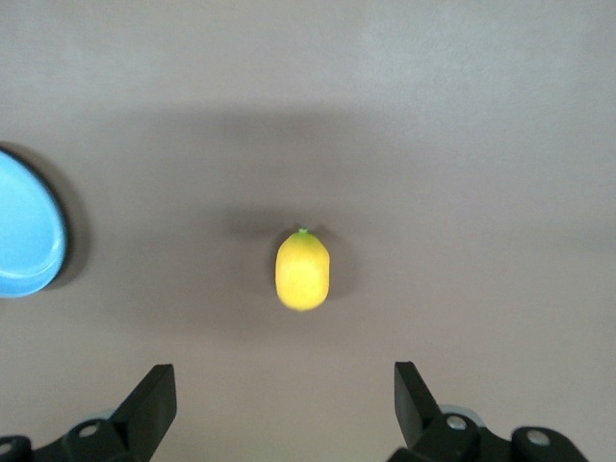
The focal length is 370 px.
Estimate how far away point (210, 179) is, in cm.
42.6
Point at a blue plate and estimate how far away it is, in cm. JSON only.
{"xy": [25, 232], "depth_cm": 47.1}
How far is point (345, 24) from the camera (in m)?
0.356
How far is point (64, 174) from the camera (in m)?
0.447
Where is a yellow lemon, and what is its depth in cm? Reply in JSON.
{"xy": [302, 270], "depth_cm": 38.6}
